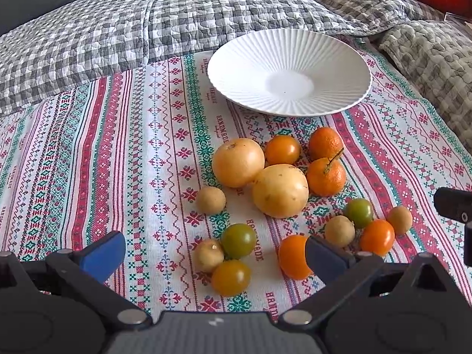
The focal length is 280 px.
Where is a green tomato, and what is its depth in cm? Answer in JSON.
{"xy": [239, 238], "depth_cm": 22.3}
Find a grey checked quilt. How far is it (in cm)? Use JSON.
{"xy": [122, 28], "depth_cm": 42.8}
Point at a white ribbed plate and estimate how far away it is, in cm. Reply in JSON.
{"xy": [279, 72], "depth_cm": 37.8}
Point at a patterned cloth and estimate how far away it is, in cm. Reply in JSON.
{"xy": [118, 152], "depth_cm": 32.3}
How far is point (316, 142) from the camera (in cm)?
27.0
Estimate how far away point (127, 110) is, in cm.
37.4
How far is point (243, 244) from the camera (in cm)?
22.2
